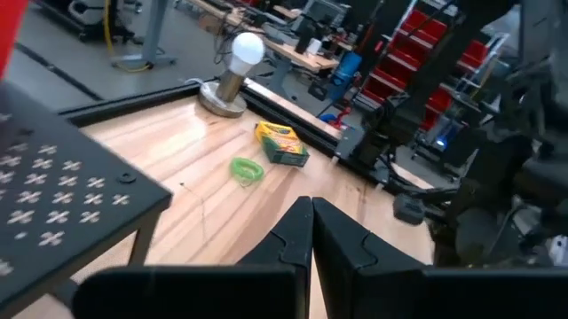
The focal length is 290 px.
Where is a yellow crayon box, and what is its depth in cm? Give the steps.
Pixel: (282, 145)
Edge pixels: (258, 140), (305, 147)
Span in the image = √((305 − 258)² + (147 − 140)²) = 48 px
Actual span ≈ 8.7 cm
Distance = focal length × actual span ÷ span in the image = 290 × 8.7 ÷ 48 = 52.6 cm
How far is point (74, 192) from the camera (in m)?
0.131
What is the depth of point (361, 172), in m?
0.590
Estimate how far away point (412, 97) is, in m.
0.526
